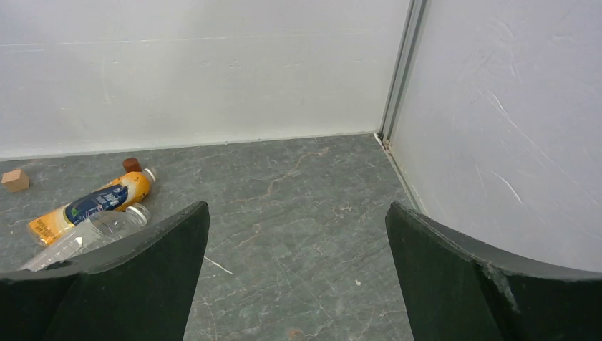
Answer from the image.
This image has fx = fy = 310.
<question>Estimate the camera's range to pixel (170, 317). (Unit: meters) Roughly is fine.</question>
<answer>0.10 meters</answer>
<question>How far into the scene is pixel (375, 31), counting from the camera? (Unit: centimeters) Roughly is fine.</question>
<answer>63 centimeters</answer>
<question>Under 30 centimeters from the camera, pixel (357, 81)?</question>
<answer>No</answer>
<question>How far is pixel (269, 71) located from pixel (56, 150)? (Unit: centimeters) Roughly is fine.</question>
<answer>52 centimeters</answer>
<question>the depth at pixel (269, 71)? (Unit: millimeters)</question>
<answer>654 millimeters</answer>
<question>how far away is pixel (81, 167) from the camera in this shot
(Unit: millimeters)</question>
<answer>661 millimeters</answer>
